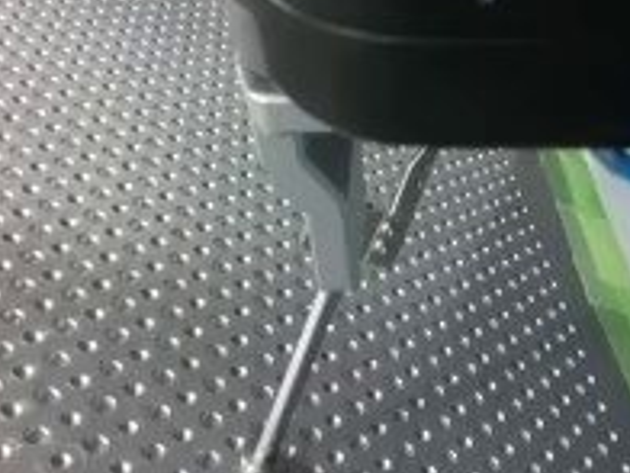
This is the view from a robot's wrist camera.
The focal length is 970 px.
Between the spot at pixel (104, 159) and the spot at pixel (155, 255), how far is it in mm? Answer in a sentence.
Taking depth into account, the spot at pixel (155, 255) and the spot at pixel (104, 159) are 81 mm apart.
Work out which of the spot at pixel (149, 143) and the spot at pixel (155, 255) is closer to the camera. Answer in a sentence.
Comparing the spot at pixel (149, 143) and the spot at pixel (155, 255), the smaller distance from the camera belongs to the spot at pixel (155, 255).
Depth estimate for the spot at pixel (329, 435), please. Report lengths in mm. Answer in a sentence.
Looking through the camera, the spot at pixel (329, 435) is about 402 mm away.
camera distance: the spot at pixel (104, 159) less than the spot at pixel (223, 75)?
yes
Tell me how far it is between the spot at pixel (27, 17) and the spot at pixel (329, 435). Report lengths in mm. Answer in a sentence.
distance from the spot at pixel (27, 17) to the spot at pixel (329, 435) is roughly 360 mm
I wonder if the spot at pixel (78, 120) is further away from the camera than the spot at pixel (27, 17).
no
